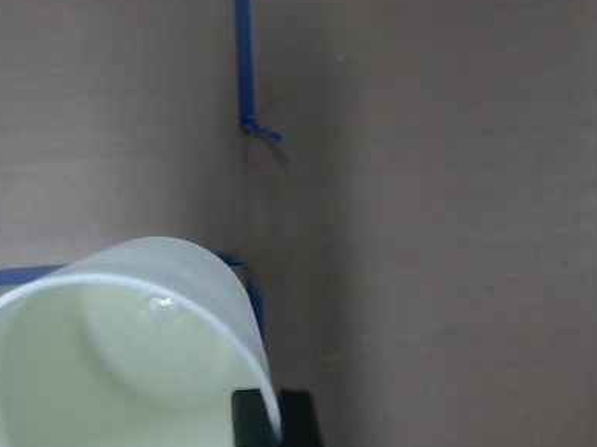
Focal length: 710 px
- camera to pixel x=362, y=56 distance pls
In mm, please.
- 457 mm
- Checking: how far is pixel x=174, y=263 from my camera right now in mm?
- 186 mm
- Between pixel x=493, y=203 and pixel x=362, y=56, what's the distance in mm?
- 132 mm
